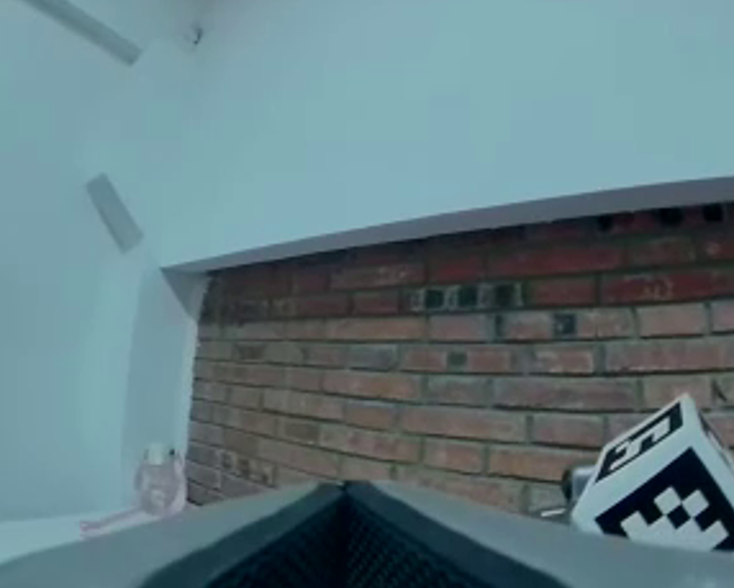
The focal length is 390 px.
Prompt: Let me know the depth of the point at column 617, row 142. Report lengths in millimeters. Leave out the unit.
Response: 510

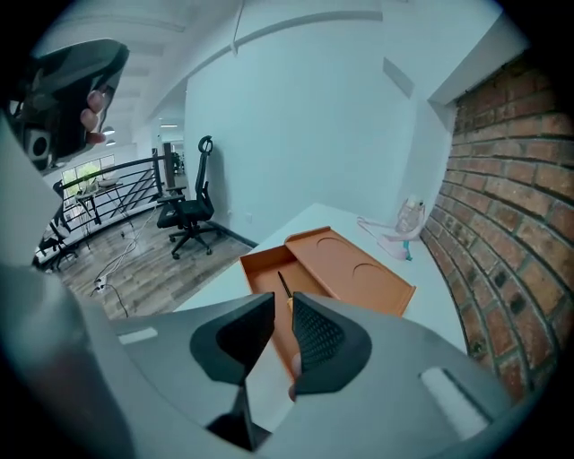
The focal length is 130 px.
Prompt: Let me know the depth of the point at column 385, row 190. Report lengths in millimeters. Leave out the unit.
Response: 676

